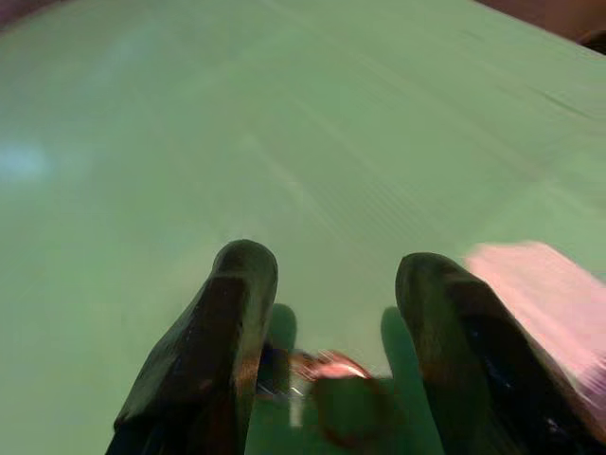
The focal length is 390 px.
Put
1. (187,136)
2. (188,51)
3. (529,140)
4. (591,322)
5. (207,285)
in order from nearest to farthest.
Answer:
(207,285) < (591,322) < (529,140) < (187,136) < (188,51)

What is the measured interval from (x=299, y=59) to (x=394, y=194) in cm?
14.1

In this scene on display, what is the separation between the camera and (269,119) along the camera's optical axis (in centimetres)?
23.8

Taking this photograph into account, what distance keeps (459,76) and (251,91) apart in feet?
0.43

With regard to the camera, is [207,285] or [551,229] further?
[551,229]

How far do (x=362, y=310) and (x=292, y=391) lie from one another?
41 millimetres

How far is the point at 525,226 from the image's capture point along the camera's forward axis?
0.533ft

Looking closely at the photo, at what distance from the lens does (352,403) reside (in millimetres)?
134

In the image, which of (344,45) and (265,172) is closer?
(265,172)

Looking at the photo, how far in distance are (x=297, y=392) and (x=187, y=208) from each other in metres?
0.12

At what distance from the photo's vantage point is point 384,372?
0.455ft

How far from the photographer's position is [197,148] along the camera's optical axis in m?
0.24

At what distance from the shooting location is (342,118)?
0.731 ft

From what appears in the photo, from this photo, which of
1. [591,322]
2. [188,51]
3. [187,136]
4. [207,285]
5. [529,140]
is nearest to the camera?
[207,285]

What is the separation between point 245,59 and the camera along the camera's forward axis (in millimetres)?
285

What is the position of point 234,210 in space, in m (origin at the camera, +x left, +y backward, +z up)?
(0.038, -0.200, 0.010)

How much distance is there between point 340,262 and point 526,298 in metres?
0.07

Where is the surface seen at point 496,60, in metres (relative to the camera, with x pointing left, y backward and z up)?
(-0.106, -0.213, 0.095)

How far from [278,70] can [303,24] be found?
58mm

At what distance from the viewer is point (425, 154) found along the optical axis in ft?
0.64

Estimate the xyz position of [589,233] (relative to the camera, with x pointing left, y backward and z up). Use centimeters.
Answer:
(-11.4, -15.4, -0.2)

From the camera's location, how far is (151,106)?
0.914ft

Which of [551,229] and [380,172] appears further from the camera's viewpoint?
[380,172]
